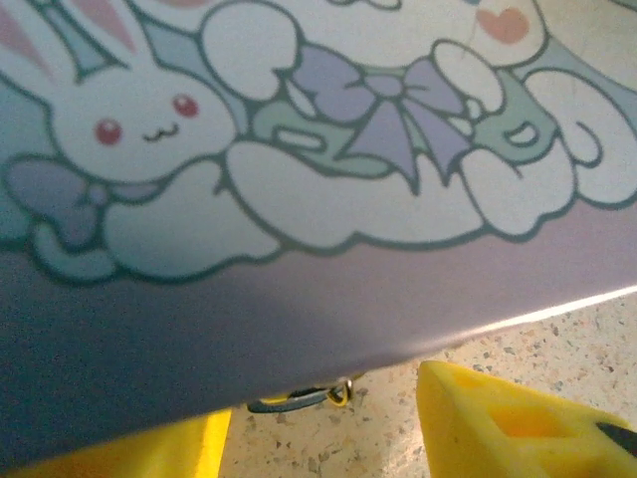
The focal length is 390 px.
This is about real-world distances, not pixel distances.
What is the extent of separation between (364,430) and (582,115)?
8.9 cm

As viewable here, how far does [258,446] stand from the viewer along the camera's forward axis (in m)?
0.095

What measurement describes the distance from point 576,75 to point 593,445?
0.055 m

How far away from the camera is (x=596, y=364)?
13.9cm

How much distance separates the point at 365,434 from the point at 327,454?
0.012m

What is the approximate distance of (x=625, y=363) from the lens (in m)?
0.144

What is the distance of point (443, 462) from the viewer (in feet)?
0.249

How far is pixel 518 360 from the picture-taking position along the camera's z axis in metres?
0.128

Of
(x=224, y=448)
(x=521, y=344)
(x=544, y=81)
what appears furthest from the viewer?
(x=521, y=344)

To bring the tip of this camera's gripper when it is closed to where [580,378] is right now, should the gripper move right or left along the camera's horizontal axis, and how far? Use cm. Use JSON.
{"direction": "right", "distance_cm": 9.1}

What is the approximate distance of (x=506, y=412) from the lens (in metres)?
0.070

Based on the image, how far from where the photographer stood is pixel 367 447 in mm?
104

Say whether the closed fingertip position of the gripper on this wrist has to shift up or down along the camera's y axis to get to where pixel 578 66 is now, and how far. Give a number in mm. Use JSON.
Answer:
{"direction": "up", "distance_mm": 60}

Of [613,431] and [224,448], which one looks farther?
[224,448]

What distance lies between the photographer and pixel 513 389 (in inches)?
2.91

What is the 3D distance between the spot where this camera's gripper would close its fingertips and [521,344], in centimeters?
7.7

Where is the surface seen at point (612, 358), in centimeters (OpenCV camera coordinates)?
(10.9, 4.5, 14.2)

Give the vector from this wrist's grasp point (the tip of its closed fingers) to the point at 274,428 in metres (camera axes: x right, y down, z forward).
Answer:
(-0.012, 0.014, 0.004)

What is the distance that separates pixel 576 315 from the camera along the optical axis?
0.143 meters

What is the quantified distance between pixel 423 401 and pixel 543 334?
0.234ft

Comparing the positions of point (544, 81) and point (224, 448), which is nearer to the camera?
point (544, 81)

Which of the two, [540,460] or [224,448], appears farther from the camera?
[224,448]

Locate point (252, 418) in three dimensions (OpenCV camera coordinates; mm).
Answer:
(-16, 45, 96)

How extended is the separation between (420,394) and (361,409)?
0.021 meters

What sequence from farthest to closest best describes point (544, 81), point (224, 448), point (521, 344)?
point (521, 344) > point (224, 448) > point (544, 81)

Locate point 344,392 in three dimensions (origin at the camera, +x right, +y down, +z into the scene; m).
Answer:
(0.007, 0.042, 0.106)
